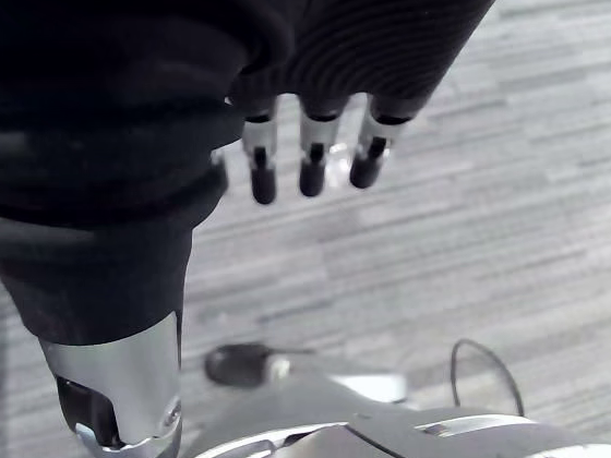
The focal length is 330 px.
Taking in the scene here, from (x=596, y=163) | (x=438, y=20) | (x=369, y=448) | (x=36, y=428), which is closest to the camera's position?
(x=438, y=20)

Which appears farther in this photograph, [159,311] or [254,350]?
[254,350]

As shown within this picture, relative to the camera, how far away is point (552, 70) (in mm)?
711

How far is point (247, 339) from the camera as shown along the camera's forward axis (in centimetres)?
52.8

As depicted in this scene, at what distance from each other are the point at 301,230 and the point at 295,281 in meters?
0.09

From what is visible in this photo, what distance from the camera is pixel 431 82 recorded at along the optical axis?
0.09m

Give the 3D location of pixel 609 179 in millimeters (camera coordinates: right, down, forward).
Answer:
(564, -92, 626)

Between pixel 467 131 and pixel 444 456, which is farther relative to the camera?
pixel 467 131

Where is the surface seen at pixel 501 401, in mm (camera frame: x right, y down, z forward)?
(296, 262, 502)

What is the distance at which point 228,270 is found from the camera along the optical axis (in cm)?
56.6

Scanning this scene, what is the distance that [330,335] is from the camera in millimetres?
531

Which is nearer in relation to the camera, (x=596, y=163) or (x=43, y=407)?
(x=43, y=407)

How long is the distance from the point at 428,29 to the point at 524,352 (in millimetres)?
607

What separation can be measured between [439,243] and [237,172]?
15.40 inches

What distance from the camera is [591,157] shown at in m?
0.64

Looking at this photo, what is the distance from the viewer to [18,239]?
4.7 centimetres

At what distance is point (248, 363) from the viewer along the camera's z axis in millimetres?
514

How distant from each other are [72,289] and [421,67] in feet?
0.28

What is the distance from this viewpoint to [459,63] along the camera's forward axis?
28.21 inches

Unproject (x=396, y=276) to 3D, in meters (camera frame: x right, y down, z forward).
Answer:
(0.154, 0.082, 0.563)

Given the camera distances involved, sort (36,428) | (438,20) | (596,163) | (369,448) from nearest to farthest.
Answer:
(438,20) → (369,448) → (36,428) → (596,163)

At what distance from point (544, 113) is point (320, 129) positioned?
2.431ft

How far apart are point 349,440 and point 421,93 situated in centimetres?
11.1
